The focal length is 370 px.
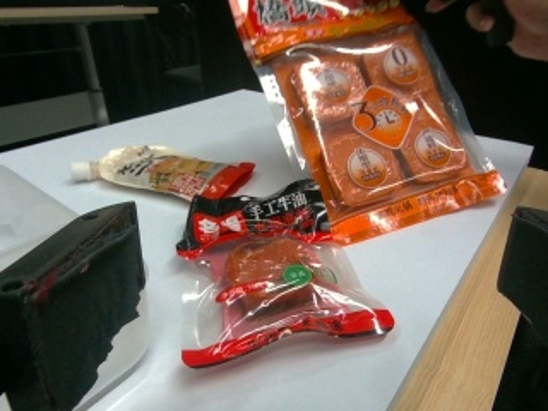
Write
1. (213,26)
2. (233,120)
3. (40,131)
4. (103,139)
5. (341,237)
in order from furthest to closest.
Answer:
(40,131) > (213,26) > (233,120) > (103,139) > (341,237)

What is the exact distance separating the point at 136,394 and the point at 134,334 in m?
0.028

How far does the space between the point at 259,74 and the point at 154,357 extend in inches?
9.60

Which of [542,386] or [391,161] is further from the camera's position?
[391,161]

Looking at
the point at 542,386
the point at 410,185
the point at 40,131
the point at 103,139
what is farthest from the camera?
the point at 40,131

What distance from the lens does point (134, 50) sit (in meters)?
2.283

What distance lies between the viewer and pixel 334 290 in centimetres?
22.0

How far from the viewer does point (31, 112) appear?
1.626m

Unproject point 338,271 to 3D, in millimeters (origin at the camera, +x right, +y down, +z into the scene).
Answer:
(45, 46, 256)

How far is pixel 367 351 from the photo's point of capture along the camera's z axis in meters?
0.201

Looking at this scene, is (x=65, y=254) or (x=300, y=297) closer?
(x=65, y=254)

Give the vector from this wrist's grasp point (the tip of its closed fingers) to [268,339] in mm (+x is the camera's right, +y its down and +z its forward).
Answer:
(-16, 61, 78)

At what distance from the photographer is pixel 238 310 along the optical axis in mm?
204

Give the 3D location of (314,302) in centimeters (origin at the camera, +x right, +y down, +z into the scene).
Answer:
(2.3, 5.5, 20.9)

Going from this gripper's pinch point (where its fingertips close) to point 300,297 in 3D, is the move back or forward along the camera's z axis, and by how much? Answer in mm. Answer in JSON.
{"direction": "forward", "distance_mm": 97}

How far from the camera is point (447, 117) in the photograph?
345 millimetres

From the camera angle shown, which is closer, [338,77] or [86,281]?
[86,281]

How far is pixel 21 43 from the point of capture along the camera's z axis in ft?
5.464

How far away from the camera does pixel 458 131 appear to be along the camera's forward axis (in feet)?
1.130

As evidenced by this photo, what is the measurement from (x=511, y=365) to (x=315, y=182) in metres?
0.183

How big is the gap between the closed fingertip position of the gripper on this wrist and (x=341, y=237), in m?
0.182

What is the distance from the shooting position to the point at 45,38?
172.4cm

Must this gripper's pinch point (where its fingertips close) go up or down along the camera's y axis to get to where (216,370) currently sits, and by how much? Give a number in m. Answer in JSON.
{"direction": "down", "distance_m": 0.078}

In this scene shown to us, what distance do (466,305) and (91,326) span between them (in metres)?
0.253

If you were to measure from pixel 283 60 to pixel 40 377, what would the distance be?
12.57 inches

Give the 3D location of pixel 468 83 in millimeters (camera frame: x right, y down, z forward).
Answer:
(501, -315, 935)
